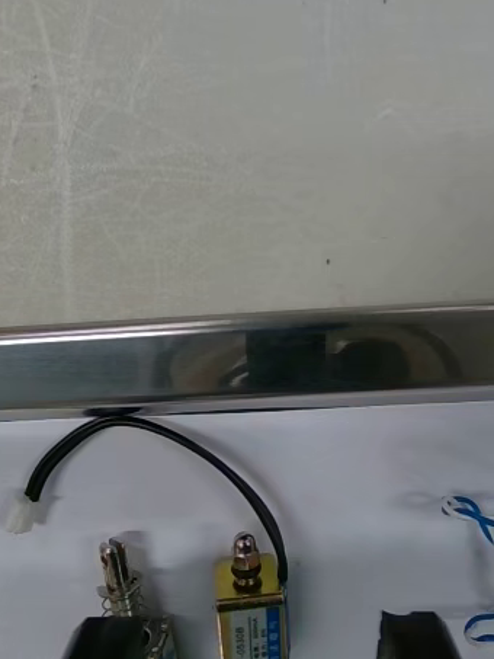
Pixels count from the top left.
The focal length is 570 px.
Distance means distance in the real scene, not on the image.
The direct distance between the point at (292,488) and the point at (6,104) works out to 96 mm.
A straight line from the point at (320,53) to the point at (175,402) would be 70 mm long.
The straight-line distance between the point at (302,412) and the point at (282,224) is 38 mm.
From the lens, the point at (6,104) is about 113 mm away.
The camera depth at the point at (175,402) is 91 mm.
